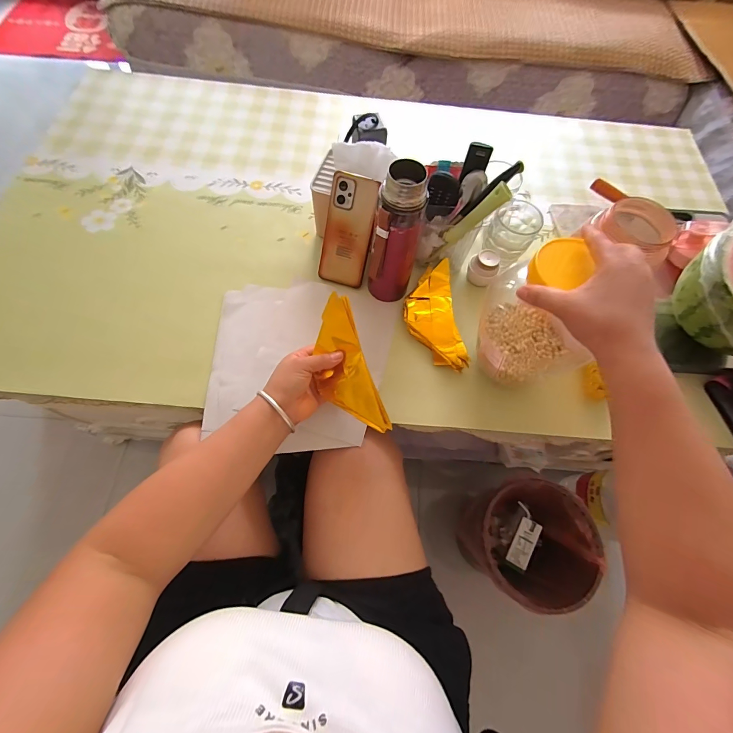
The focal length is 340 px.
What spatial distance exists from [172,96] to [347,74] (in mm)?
593

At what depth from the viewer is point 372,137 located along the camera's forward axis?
22.65 inches

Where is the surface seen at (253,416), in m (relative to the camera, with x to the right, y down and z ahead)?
(-0.129, 0.058, 0.392)

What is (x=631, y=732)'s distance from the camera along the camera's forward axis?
199mm

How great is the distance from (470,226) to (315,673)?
0.563 meters

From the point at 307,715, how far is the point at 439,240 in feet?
1.882

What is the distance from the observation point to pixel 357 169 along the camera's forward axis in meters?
0.554

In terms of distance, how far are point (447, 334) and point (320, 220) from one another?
0.288 meters

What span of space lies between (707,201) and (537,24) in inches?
34.82

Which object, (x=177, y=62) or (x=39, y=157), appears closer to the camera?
(x=39, y=157)

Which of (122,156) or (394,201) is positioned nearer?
(394,201)

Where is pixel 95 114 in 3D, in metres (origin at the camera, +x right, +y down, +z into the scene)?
(-0.585, -0.544, 0.742)

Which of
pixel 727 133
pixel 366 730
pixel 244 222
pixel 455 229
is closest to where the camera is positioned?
pixel 366 730

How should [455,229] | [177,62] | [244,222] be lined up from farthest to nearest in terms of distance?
1. [177,62]
2. [244,222]
3. [455,229]

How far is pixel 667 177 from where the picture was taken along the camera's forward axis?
0.751m

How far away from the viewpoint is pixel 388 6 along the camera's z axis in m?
1.083

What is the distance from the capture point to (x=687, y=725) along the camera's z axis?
186 millimetres

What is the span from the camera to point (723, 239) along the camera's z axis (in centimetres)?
47.4

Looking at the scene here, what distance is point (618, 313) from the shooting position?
295mm

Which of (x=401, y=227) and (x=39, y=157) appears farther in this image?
(x=39, y=157)

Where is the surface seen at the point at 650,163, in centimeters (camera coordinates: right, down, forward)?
(62.9, -44.9, 76.3)

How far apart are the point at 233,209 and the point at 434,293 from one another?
16.22 inches

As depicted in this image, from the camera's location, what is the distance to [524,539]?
29.03 inches
